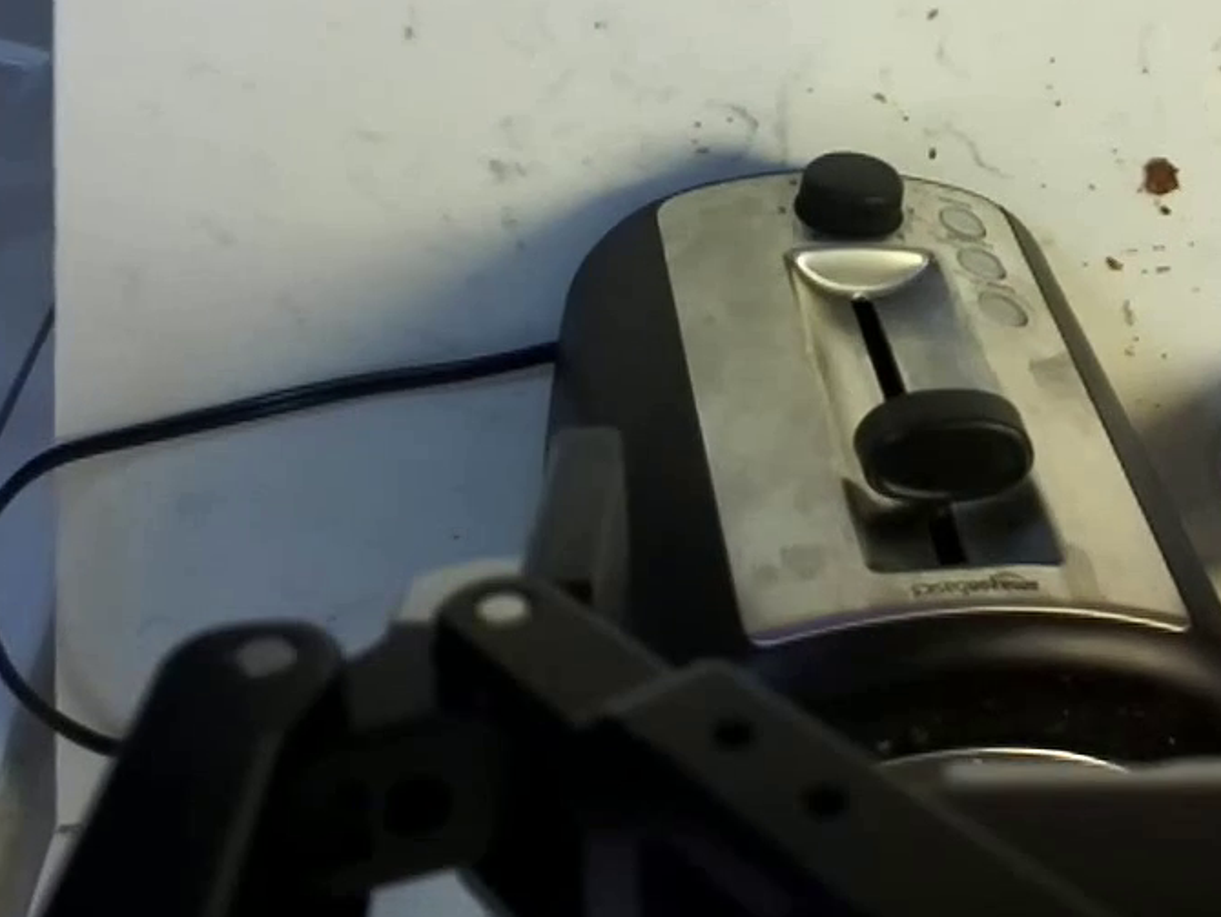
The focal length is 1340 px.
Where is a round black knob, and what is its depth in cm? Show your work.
Pixel: (851, 186)
Endpoints: (797, 195), (902, 195)
Apparent size = 902 - 797 = 105 px
True size: about 2.8 cm
Distance = focal length * true size / apparent size = 1340 * 2.8 / 105 = 35.7 cm
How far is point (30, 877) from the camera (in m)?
0.524
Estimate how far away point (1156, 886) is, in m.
0.086
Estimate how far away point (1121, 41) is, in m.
0.384
